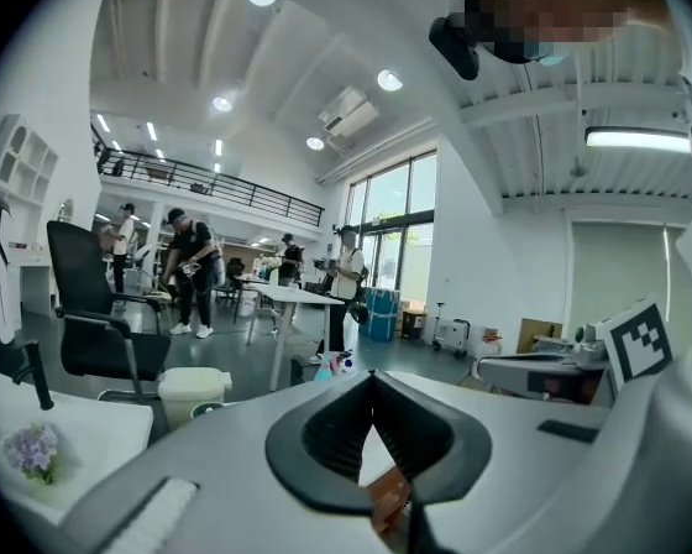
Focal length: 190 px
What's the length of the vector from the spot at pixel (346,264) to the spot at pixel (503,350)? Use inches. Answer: 104.4 inches
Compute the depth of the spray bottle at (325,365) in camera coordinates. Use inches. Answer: Its depth is about 23.7 inches.
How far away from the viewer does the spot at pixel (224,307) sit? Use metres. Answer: Somewhere near 3.526 metres.
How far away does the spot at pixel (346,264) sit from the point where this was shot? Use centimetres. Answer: I'd estimate 202.6 centimetres.
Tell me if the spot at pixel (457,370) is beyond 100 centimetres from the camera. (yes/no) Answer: yes
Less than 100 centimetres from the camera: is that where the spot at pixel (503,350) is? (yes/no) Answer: no
